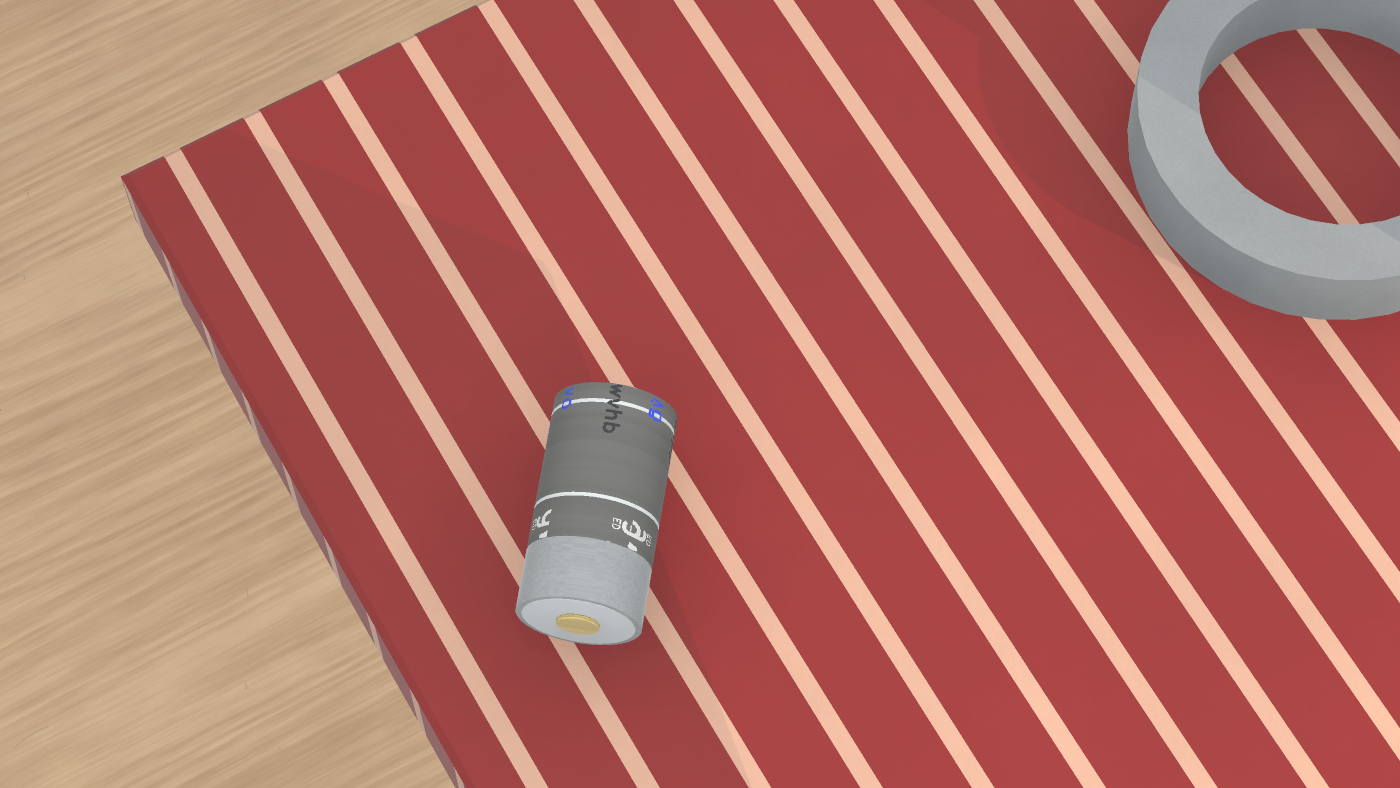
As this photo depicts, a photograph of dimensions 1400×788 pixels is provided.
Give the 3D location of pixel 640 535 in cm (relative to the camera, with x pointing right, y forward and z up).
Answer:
(-1.5, 85.8, -3.6)

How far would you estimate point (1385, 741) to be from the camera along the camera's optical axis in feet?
2.827

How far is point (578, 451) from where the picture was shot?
863 mm

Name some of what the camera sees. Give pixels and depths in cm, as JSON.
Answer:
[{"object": "battery", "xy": [597, 514], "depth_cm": 85.4}]

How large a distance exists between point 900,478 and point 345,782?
0.755m

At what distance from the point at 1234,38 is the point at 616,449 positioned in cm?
22.1

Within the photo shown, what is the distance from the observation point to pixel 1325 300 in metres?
0.902

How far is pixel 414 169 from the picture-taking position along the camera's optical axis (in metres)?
0.935

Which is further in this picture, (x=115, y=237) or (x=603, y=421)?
(x=115, y=237)

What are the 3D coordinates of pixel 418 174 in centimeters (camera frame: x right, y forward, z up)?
(-7.9, 93.4, 6.1)

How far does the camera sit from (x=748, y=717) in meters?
0.865

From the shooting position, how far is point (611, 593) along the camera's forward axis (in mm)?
847

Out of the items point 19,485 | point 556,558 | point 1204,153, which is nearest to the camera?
point 556,558

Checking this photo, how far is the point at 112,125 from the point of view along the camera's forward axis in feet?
5.739

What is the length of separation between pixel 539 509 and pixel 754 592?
6.2cm

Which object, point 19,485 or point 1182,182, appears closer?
point 1182,182

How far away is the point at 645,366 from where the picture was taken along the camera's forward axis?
0.908 meters

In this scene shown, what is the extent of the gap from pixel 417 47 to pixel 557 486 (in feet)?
0.519
